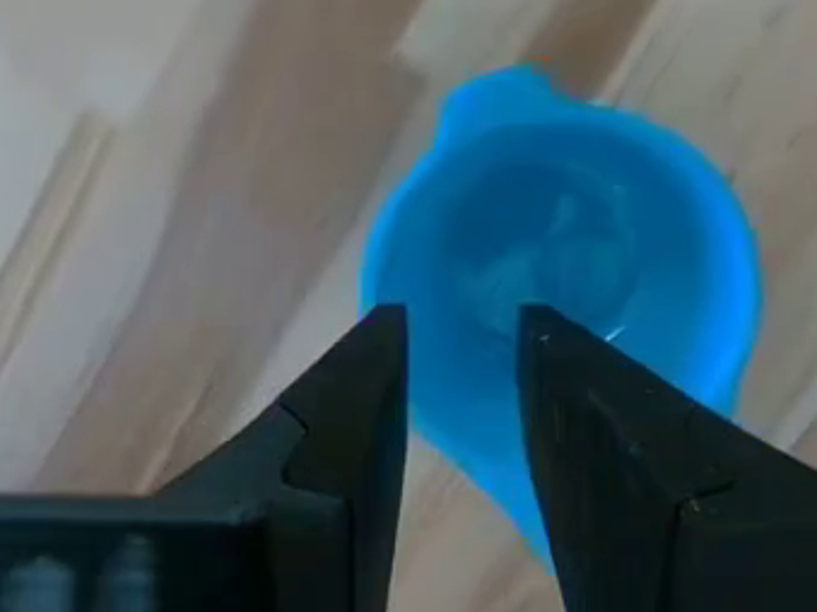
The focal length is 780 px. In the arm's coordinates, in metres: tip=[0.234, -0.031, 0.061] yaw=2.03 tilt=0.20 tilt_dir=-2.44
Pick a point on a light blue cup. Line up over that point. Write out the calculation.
Light blue cup: at (569, 268)
Spot straight below the gripper: (461, 245)
Error right in the image ≈ 0.024 m
Error up in the image ≈ -0.005 m
Image right, in the arm's axes = (cos(yaw), sin(yaw)) = (cos(2.03), sin(2.03)) = (-0.443, 0.896)
Image up, in the arm's axes = (-sin(yaw), cos(yaw)) = (-0.896, -0.443)
Move = error right · image right + error up · image up = 0.024 · (-0.443, 0.896) + (-0.005) · (-0.896, -0.443) = (-0.006, 0.024) m
Target = tip + move = (0.234, -0.031) + (-0.006, 0.024) = (0.228, -0.007) m
Distance to move = √((-0.006)² + 0.024²) = 0.025 m
Already lined up (within 0.02 m)? 0.025 ≥ 0.02, so no
